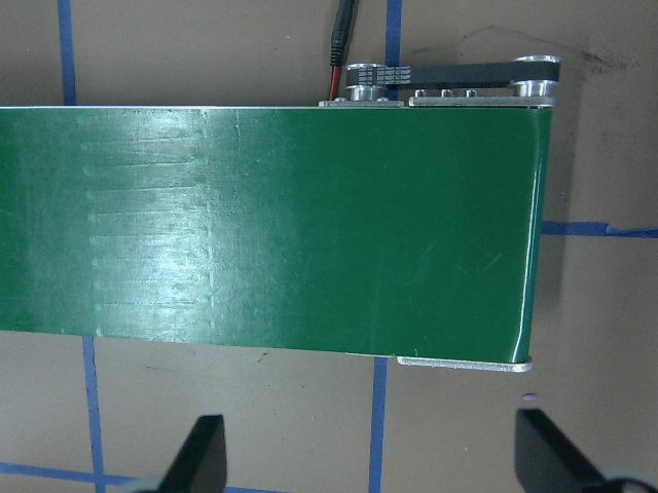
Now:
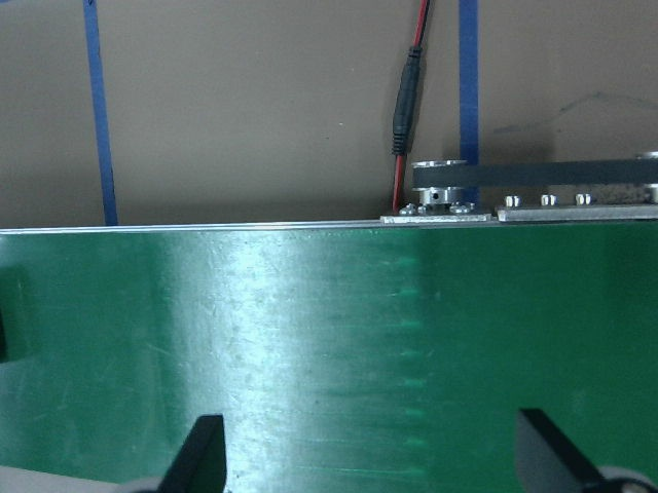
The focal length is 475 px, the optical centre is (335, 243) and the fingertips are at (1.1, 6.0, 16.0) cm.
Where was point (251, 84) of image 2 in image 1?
out of view
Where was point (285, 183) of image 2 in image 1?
[236, 85]
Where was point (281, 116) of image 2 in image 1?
[235, 27]
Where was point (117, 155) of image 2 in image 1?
[80, 54]
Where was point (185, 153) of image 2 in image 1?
[146, 54]
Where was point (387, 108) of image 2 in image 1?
[327, 25]
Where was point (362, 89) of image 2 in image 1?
[307, 8]
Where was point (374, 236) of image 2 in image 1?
[310, 116]
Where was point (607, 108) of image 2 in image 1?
[498, 38]
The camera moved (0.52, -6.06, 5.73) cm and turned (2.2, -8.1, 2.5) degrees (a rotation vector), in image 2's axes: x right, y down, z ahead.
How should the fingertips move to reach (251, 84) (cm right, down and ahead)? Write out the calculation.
Match in image 1: out of view, so can't triangulate
Estimated depth: about 29.5 cm
Right of the camera = (x - centre x) * depth / focal length = (251 - 335) * 29.5 / 475 = -5.2 cm
Down from the camera = (y - centre y) * depth / focal length = (84 - 243) * 29.5 / 475 = -9.9 cm
From the fingertips = (right, down, depth) - fingertips = (-5.2, -9.9, 29.5) - (1.1, 6.0, 16.0) = (-6.3, -15.9, 13.5) cm
Between the fingers? no
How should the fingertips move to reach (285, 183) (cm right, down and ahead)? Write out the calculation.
Match in image 1: (236, 85)
Lens distortion: small
Without the rotation = (236, 85) rotated by (-2.2, 8.1, -2.5) degrees = (299, 111)
Shift in y = 111 - 183 = -72 px
Pixels from centre = 111 - 243 = -132 px
Depth = (focal length * move down - pixels from centre * move ahead) / shift = (475 * (-6.06) - (-132) * 5.73) / (-72) = (-2878.5 - (-756.36)) / (-72) = -2122.14 / (-72) = 29.5 cm
Right of the camera = (x - centre x) * depth / focal length = (285 - 335) * 29.5 / 475 = -3.1 cm
Down from the camera = (y - centre y) * depth / focal length = (183 - 243) * 29.5 / 475 = -3.7 cm
From the fingertips = (right, down, depth) - fingertips = (-3.1, -3.7, 29.5) - (1.1, 6.0, 16.0) = (-4.2, -9.7, 13.5) cm
Between the fingers? no
